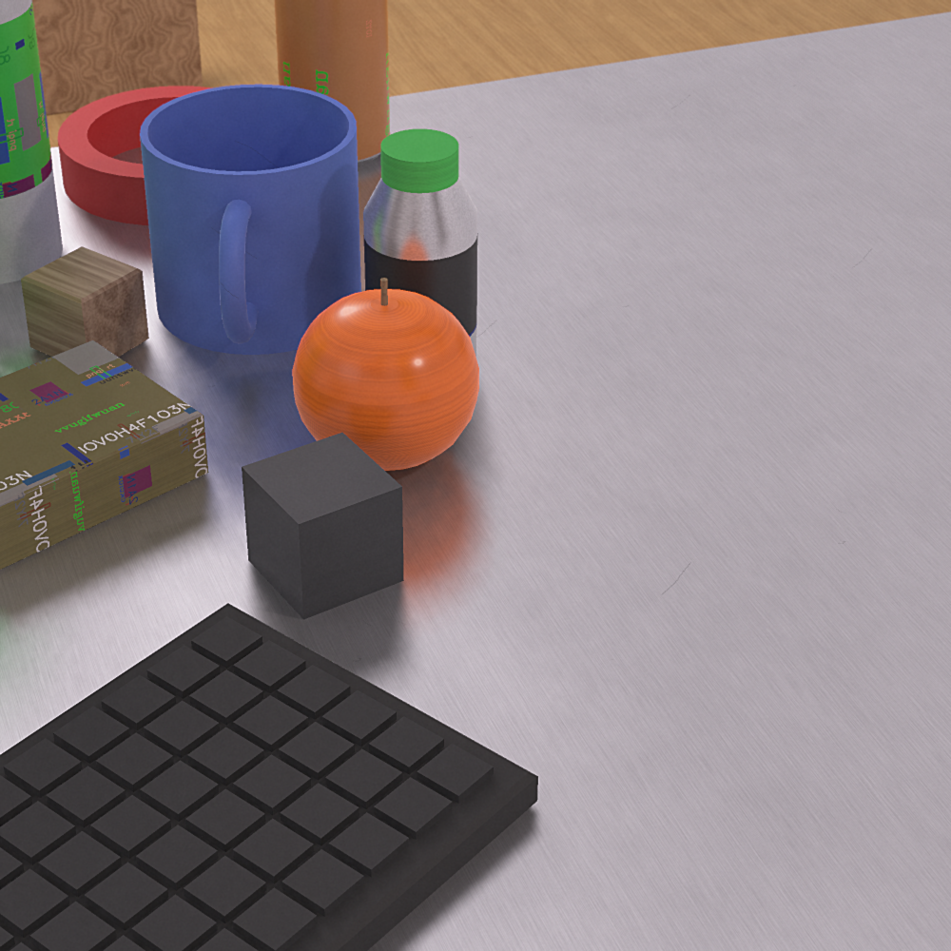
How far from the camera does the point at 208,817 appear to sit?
56.2 cm

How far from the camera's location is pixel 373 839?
21.87 inches

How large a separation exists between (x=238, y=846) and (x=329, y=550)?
131 mm

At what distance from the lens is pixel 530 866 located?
57.0cm

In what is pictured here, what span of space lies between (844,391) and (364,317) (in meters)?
0.205

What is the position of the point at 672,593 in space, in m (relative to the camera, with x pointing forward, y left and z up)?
(0.677, -0.068, -0.041)

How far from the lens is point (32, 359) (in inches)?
31.61

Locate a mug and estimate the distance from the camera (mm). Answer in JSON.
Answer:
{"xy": [251, 214], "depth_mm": 771}

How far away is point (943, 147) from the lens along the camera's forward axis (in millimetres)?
975

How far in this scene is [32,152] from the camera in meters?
0.835

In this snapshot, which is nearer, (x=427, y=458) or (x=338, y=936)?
(x=338, y=936)

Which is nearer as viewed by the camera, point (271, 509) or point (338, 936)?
point (338, 936)

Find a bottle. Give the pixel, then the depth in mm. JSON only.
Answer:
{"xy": [423, 224], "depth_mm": 752}

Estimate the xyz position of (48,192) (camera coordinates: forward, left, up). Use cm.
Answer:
(85.3, 18.5, 12.3)

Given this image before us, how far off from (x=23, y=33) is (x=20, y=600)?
0.868 ft

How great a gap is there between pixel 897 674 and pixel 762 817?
84 millimetres

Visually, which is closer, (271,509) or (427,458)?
(271,509)

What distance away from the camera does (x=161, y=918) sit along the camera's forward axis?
53.0 centimetres

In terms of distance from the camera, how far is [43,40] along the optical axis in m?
3.205
